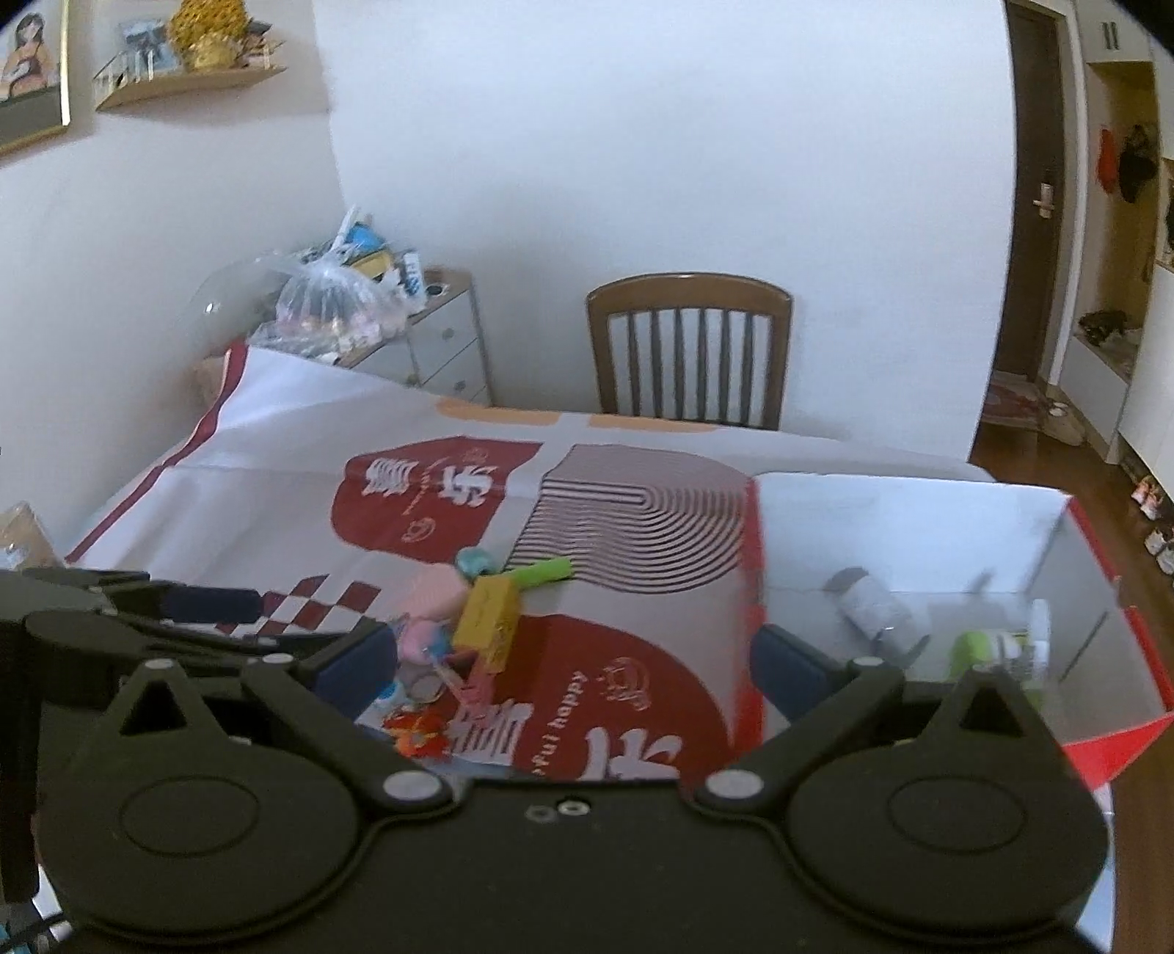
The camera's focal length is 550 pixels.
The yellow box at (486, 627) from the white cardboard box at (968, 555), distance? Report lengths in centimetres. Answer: Somewhere around 38.4 centimetres.
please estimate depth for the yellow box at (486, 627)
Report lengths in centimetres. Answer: 38.3 centimetres from the camera.
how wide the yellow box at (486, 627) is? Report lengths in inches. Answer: About 1.6 inches.
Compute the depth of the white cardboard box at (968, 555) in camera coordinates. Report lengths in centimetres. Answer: The camera is 35.7 centimetres from the white cardboard box at (968, 555).
